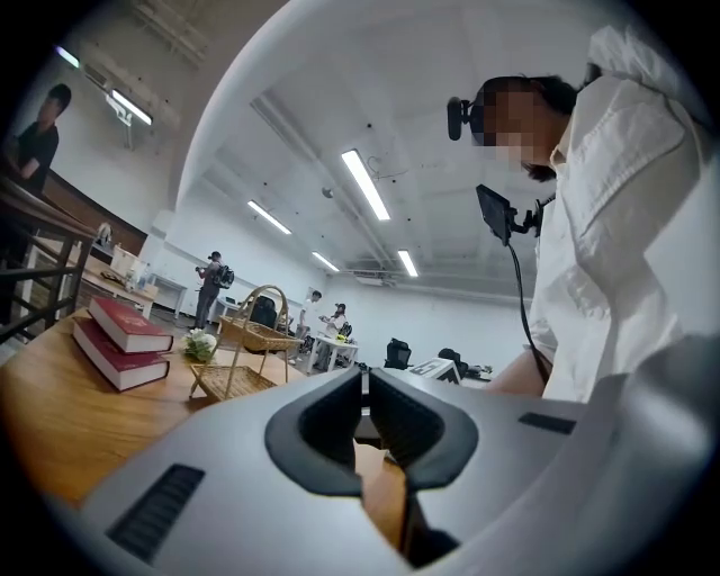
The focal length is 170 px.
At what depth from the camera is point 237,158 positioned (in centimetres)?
256.1

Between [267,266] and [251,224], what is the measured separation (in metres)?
1.348

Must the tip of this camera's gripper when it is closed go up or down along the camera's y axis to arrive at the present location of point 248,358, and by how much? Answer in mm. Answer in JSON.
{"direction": "down", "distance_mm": 316}

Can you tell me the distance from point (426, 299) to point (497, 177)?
379.4 cm

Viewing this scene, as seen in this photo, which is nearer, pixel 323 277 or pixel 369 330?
pixel 369 330

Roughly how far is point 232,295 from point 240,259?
1.039 metres

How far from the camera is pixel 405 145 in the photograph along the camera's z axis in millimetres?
2106

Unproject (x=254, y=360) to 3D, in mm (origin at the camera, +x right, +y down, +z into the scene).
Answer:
(-562, 383, 760)

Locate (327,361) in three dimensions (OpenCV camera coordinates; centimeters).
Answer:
(-79.2, 170.5, 366.2)

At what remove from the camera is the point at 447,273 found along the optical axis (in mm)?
4747

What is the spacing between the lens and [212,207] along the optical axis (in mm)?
3265

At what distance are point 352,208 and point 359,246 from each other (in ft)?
5.840

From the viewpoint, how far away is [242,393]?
0.382 m

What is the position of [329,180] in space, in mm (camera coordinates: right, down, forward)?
(-619, -1974, 2810)

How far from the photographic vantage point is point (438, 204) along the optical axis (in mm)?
3062

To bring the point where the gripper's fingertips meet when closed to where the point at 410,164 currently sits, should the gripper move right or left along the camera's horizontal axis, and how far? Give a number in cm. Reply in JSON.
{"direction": "right", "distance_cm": 77.2}

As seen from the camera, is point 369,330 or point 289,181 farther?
point 369,330

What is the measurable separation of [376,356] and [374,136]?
5336mm

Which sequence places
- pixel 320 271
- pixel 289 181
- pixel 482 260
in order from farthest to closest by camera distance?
pixel 320 271
pixel 482 260
pixel 289 181

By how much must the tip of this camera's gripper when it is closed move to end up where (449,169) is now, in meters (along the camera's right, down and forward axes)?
(1.378, -1.942, 2.115)

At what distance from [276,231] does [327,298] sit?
312.0 centimetres

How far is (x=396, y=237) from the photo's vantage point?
449.5 cm

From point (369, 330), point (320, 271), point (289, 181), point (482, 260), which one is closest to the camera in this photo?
point (289, 181)

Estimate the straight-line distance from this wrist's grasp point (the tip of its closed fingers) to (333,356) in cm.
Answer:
323.7

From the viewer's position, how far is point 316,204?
3711 mm

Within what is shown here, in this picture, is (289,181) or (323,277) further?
(323,277)

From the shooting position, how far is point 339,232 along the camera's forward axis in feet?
15.269
